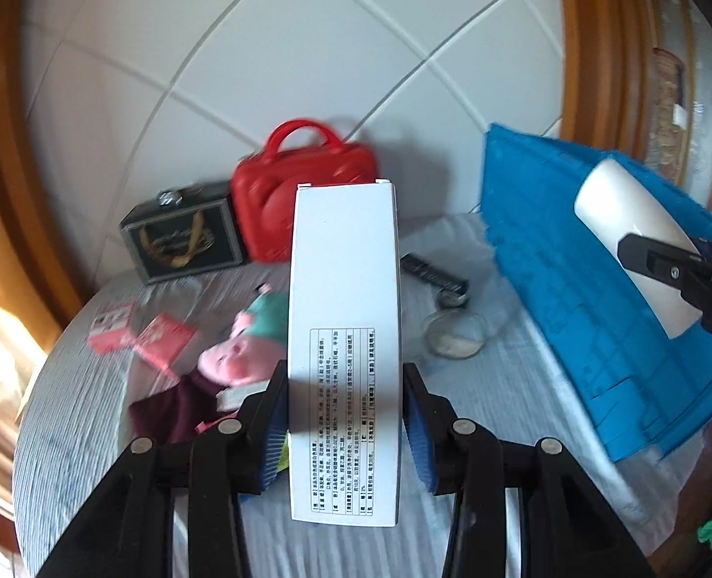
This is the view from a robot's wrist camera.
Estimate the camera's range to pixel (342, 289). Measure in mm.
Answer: Estimated at 117 millimetres.
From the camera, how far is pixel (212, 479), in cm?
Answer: Estimated at 5.4 centimetres.
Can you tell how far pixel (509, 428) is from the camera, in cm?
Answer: 35.8 centimetres.
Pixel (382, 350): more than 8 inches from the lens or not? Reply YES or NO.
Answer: NO.
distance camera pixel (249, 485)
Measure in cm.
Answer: It's 6.3 centimetres away.
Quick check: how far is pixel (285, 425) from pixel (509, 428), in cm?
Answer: My estimate is 38.6 centimetres.
